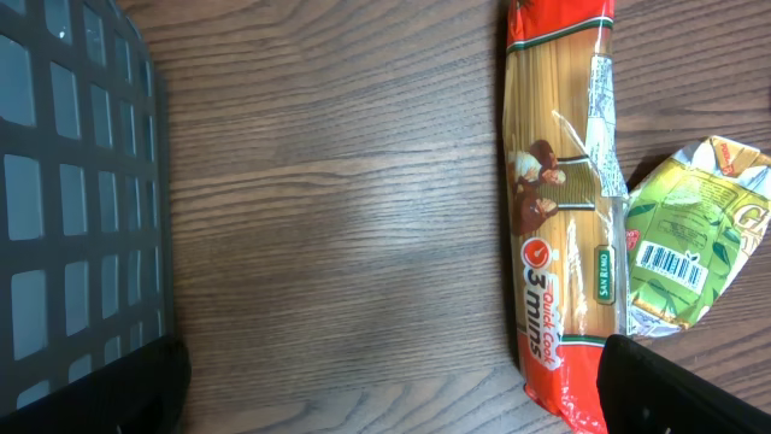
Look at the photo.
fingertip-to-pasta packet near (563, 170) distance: 17.5 cm
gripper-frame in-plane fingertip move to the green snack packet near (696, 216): right: 18.8 cm, down: 3.0 cm
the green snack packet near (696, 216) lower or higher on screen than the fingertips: higher
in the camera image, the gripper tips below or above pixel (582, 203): below
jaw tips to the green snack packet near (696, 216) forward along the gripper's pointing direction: 14.1 cm
